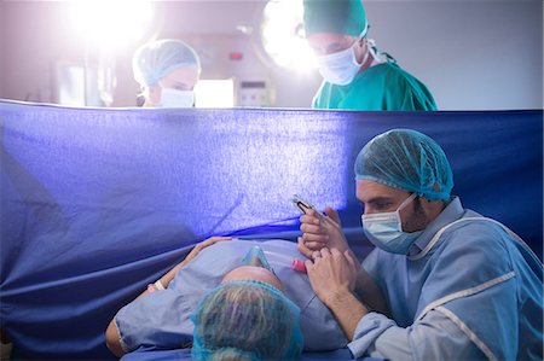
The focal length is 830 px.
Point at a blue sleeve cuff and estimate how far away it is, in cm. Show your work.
Location: (369, 332)
Endpoints: (351, 350), (383, 315)
Size in the image = sqrt((383 - 351)^2 + (350 - 315)^2) = 47 px
Actual size: about 11.9 cm
Distance from the camera = focal length * actual size / size in the image = 830 * 11.9 / 47 = 210.1 cm
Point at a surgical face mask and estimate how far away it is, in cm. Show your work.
Location: (389, 230)
Endpoints: (362, 216), (412, 242)
Size in the image = sqrt((412 - 362)^2 + (242 - 216)^2) = 56 px
Actual size: about 15.1 cm
Distance from the camera = focal length * actual size / size in the image = 830 * 15.1 / 56 = 223.8 cm
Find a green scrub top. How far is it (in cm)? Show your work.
Location: (376, 92)
Endpoints: (316, 94), (427, 89)
Size in the image = sqrt((427 - 316)^2 + (94 - 89)^2) = 111 px
Actual size: about 39.3 cm
Distance from the camera = focal length * actual size / size in the image = 830 * 39.3 / 111 = 293.9 cm
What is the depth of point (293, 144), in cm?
254.3
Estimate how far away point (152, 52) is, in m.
3.40
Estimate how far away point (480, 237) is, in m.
2.04
